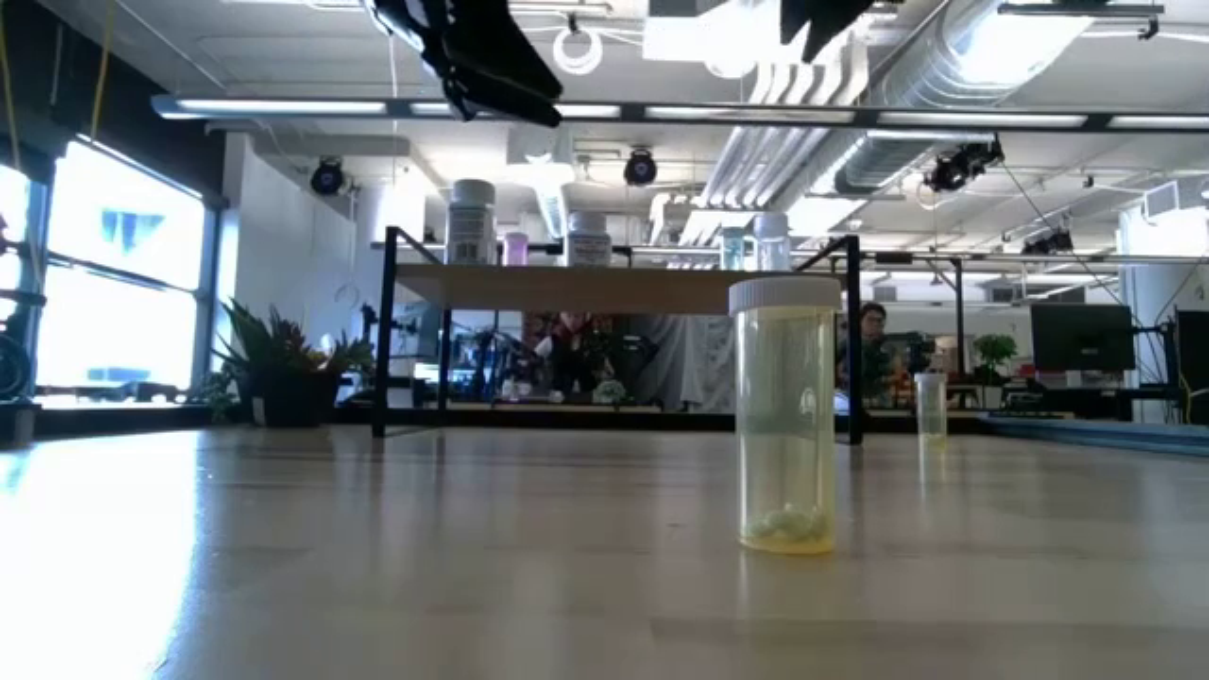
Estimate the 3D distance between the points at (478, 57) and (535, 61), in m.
0.038
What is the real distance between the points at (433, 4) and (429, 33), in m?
0.068
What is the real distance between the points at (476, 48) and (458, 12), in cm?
2.3
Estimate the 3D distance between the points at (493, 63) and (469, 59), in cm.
1.6
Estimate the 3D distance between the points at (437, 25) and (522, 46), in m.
0.059
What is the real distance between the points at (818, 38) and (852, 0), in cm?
3.6
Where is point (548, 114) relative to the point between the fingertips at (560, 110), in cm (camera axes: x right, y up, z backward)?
-1.0, 0.5, -2.1
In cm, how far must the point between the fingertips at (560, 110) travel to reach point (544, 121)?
2.5
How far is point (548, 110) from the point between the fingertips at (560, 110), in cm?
2.5
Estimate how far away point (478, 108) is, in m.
0.480
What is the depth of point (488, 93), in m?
0.469
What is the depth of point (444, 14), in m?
0.412
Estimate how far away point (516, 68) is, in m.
0.408
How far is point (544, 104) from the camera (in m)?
0.467
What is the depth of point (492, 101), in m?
0.468
